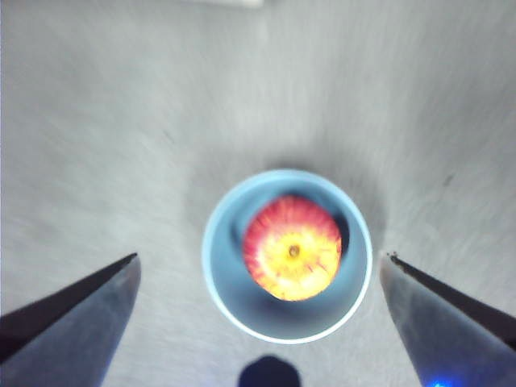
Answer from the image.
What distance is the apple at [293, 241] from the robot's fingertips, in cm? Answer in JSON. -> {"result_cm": 14.1}
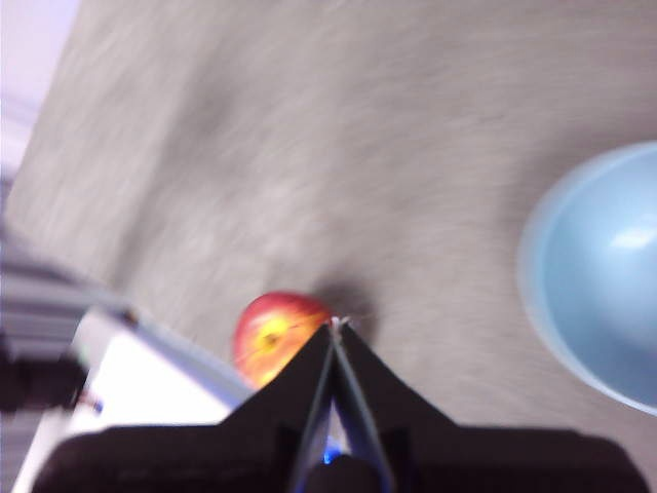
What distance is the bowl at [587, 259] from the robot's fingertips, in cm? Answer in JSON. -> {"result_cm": 19.6}
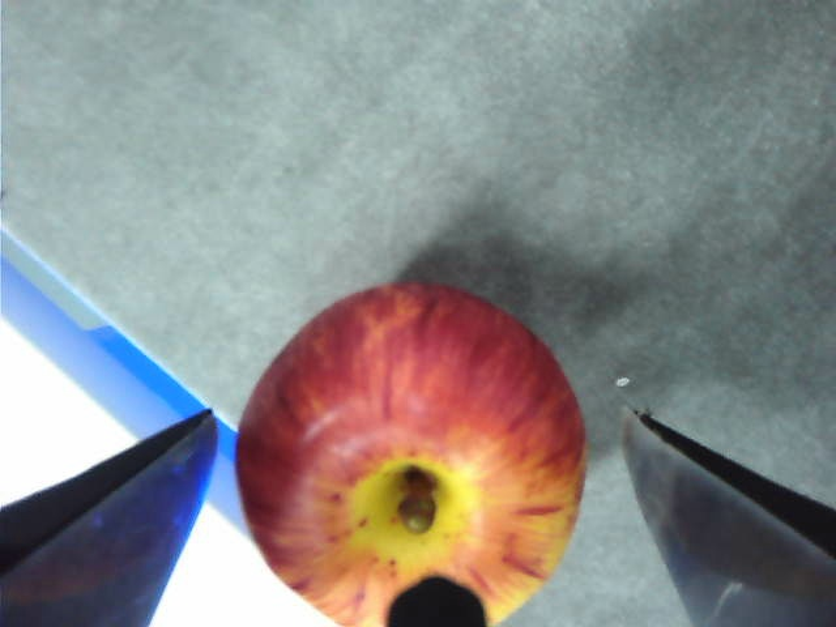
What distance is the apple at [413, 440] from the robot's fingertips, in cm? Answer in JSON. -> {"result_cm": 3.2}
